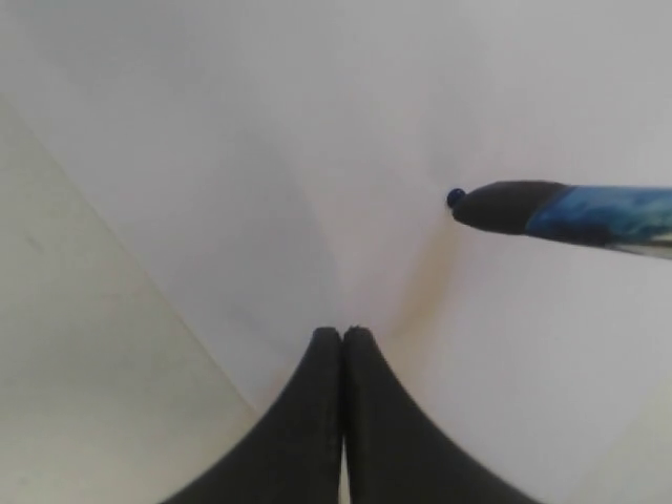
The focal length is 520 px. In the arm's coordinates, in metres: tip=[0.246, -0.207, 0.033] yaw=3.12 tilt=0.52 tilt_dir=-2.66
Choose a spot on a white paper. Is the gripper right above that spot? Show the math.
White paper: pixel (264, 158)
Spot straight below the gripper: (314, 346)
Gap right in the image ≈ -0.013 m
Gap up in the image ≈ 0.048 m
Image right, in the arm's axes = (cos(yaw), sin(yaw)) = (cos(3.12), sin(3.12)) = (-1.000, 0.022)
Image up, in the arm's axes = (-sin(yaw), cos(yaw)) = (-0.022, -1.000)
Move = gap right × image right + gap up × image up = -0.013 × (-1.000, 0.022) + 0.048 × (-0.022, -1.000) = (0.012, -0.048) m
Target = tip + move = (0.246, -0.207) + (0.012, -0.048) = (0.258, -0.255) m
Length of the move = √(0.012² + (-0.048)²) = 0.049 m
Lined up (within 0.02 m)? 0.049 ≥ 0.02, so no
